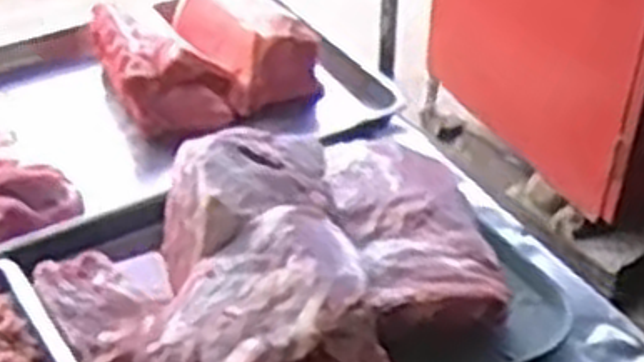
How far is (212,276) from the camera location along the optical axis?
102.3cm

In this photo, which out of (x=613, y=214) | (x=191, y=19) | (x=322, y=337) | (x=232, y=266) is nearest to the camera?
(x=322, y=337)

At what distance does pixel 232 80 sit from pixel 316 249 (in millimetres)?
442

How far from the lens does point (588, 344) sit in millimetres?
1080

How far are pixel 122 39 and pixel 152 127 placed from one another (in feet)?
0.399

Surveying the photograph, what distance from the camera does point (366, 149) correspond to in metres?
1.220

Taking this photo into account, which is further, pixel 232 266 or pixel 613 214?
pixel 613 214

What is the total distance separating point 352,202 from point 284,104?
0.283 m

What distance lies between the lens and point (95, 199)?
4.164 ft

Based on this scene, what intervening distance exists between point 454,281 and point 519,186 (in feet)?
3.840

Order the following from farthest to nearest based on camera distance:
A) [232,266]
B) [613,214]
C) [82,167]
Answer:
[613,214] → [82,167] → [232,266]

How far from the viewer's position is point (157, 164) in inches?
51.56

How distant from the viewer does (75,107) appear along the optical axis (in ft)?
4.550

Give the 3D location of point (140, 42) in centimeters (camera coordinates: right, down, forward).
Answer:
(-20.2, -15.4, 133.4)

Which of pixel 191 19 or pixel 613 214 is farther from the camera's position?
pixel 613 214

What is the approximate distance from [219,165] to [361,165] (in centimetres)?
17.8

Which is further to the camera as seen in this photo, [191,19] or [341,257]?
[191,19]

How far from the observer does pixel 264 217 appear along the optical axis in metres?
1.018

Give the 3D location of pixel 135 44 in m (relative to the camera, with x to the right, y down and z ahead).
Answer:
(-0.207, -0.152, 1.330)

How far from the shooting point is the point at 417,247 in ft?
3.540

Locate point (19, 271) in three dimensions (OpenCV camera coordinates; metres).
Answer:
(-0.289, 0.086, 1.133)

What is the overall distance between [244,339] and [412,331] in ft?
0.550

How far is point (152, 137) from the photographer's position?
1.300m
